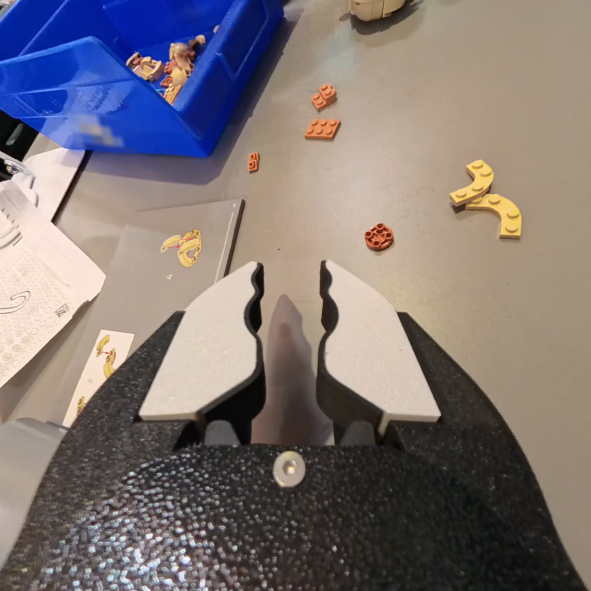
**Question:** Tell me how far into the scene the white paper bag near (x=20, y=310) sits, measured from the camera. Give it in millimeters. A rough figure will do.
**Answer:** 253

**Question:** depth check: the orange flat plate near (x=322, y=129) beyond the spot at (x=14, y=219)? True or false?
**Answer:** false

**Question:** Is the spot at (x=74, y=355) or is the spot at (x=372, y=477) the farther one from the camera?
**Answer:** spot at (x=74, y=355)

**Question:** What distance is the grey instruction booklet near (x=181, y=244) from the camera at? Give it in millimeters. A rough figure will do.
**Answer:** 214

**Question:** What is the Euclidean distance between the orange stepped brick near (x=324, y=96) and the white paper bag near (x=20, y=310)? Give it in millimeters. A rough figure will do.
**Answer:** 334

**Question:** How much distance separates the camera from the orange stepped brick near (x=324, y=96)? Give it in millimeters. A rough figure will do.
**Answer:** 203

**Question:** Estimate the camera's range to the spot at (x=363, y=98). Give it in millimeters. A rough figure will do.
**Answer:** 197

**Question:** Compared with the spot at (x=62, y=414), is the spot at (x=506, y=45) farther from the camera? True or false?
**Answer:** false

